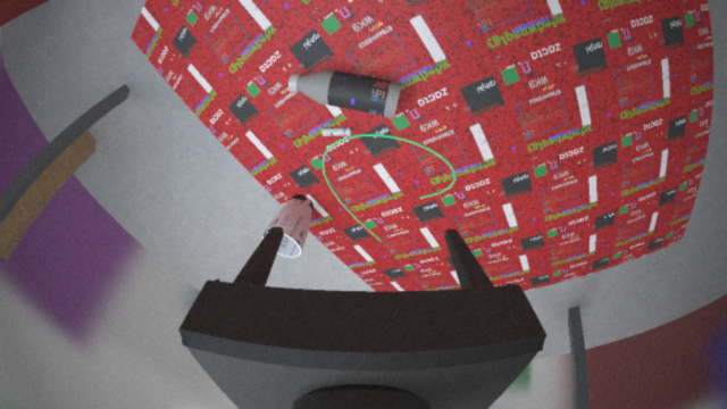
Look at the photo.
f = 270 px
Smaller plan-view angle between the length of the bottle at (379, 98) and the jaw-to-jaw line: 6 deg
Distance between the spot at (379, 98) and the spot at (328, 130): 0.131 meters
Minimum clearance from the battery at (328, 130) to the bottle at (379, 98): 0.050 meters
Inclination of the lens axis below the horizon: 43 deg
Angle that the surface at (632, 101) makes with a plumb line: 90 deg
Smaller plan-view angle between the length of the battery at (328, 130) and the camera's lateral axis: 7 deg
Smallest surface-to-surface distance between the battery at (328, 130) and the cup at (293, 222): 0.173 meters
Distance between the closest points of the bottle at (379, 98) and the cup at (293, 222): 0.242 meters
